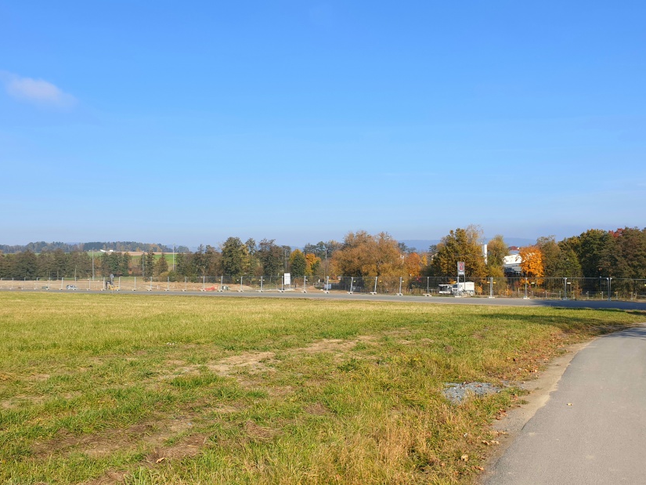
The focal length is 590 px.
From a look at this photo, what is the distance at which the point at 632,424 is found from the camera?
25.3 ft

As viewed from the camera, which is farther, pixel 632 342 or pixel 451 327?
pixel 451 327

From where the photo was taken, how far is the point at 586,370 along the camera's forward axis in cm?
1227

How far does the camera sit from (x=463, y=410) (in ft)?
28.3

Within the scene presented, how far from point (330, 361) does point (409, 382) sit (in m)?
2.58

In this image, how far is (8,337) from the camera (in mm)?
16193

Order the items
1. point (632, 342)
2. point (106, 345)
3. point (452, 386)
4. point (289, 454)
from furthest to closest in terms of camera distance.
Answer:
point (632, 342)
point (106, 345)
point (452, 386)
point (289, 454)

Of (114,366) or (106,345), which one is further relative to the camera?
(106,345)

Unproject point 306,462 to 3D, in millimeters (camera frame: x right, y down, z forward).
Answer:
(-164, 2251, 6031)

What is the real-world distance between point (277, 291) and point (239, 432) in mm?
61396

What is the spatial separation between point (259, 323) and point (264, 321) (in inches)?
48.1

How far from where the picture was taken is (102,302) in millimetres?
40834

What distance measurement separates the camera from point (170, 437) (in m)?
6.88

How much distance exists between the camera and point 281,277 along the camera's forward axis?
2922 inches

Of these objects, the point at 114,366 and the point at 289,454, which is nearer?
the point at 289,454

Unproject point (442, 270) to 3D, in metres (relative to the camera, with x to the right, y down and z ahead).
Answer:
(15.82, 3.76, 77.42)

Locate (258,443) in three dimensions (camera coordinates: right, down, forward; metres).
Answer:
(-0.72, 2.27, 6.70)

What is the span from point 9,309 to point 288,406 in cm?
2672

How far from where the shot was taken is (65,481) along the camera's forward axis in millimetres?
5416

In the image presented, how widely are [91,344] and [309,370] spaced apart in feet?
20.9

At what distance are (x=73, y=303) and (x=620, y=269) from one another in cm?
5772

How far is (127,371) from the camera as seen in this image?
435 inches

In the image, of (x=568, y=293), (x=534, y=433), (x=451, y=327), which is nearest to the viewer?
(x=534, y=433)
